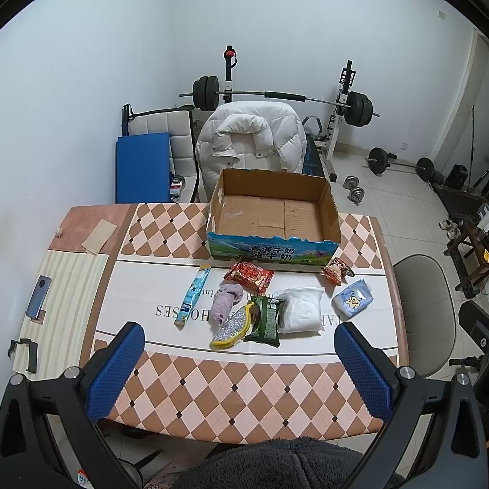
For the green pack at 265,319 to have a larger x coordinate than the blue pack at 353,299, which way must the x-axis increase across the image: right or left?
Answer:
left
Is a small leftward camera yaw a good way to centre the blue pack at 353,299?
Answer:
no
